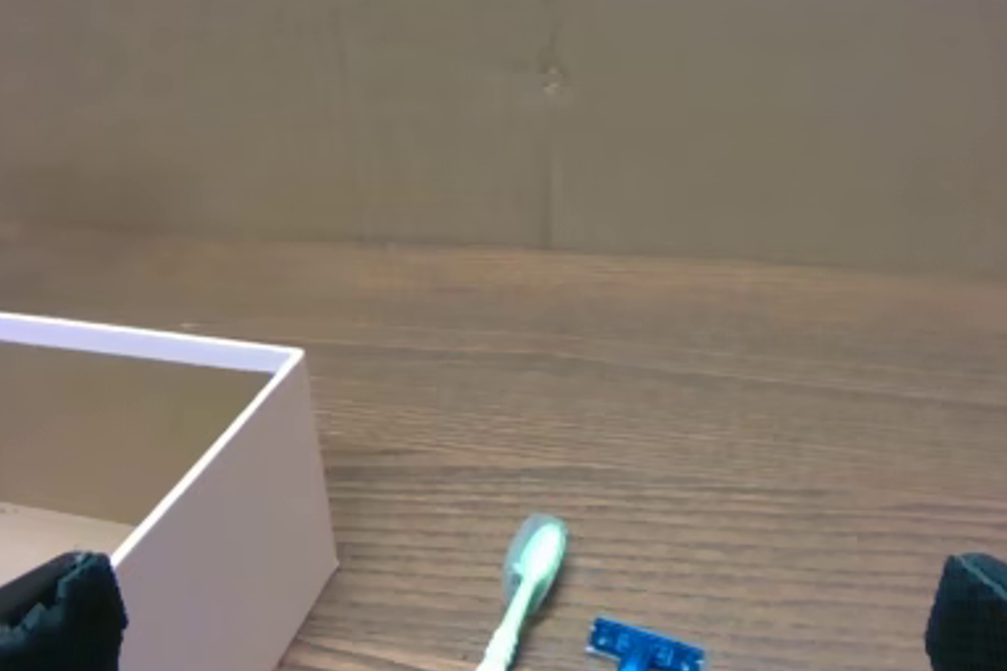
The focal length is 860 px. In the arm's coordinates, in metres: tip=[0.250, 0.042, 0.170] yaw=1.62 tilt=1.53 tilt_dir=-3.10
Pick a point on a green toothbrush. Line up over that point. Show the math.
Green toothbrush: at (540, 540)
Going straight down, the gripper lands: below the picture
Gap right in the picture ≈ 0.007 m
Gap up in the picture ≈ 0.188 m
Picture right, in the arm's axes = (cos(yaw), sin(yaw)) = (cos(1.62), sin(1.62)) = (-0.049, 0.999)
Picture up, in the arm's axes = (-sin(yaw), cos(yaw)) = (-0.999, -0.049)
Move = gap right × picture right + gap up × picture up = 0.007 × (-0.049, 0.999) + 0.188 × (-0.999, -0.049) = (-0.188, -0.002) m
Target = tip + move = (0.250, 0.042) + (-0.188, -0.002) = (0.062, 0.040) m
Length of the move = √((-0.188)² + (-0.002)²) = 0.188 m
Lined up before the move (within 0.02 m)? 0.188 ≥ 0.02, so no
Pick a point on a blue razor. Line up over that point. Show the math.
Blue razor: at (645, 651)
Going straight down, the gripper lands: below the picture
Gap right in the picture ≈ 0.043 m
Gap up in the picture ≈ 0.142 m
Picture right, in the arm's axes = (cos(yaw), sin(yaw)) = (cos(1.62), sin(1.62)) = (-0.049, 0.999)
Picture up, in the arm's axes = (-sin(yaw), cos(yaw)) = (-0.999, -0.049)
Move = gap right × picture right + gap up × picture up = 0.043 × (-0.049, 0.999) + 0.142 × (-0.999, -0.049) = (-0.144, 0.036) m
Target = tip + move = (0.250, 0.042) + (-0.144, 0.036) = (0.106, 0.078) m
Length of the move = √((-0.144)² + 0.036²) = 0.148 m
Lined up before the move (within 0.02 m)? 0.148 ≥ 0.02, so no
